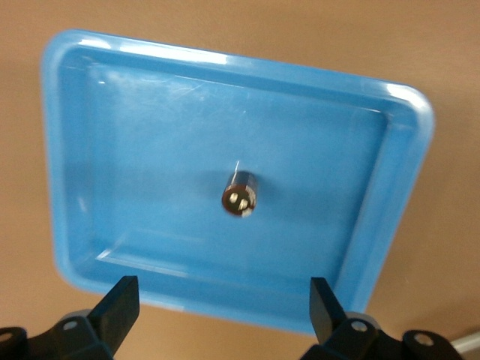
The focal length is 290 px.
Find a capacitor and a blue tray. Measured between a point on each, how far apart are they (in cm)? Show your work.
Capacitor: pixel (238, 198), depth ≈ 24.5 cm
Blue tray: pixel (152, 123), depth ≈ 28.1 cm
Offset across the image ≈ 11.0 cm
Depth offset = 28.1 − 24.5 = 3.6 cm
Distance = √(offset across the image² + depth offset²) = √(11.0² + 3.6²) = 11.6 cm
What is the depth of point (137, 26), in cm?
25.4
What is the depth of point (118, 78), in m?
0.27
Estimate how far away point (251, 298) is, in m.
0.33
